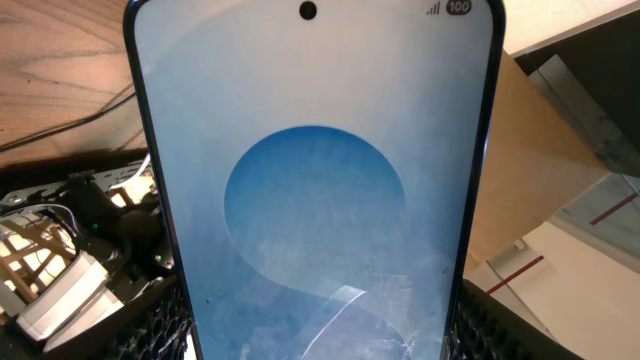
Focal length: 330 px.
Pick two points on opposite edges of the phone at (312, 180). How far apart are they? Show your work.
Actual size ≈ 7.6 cm
Edges: (157, 180), (478, 180)
Size in pixels = 478 - 157 = 321 px
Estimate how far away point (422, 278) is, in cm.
8.5
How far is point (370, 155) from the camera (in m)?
0.074
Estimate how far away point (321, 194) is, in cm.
7.8
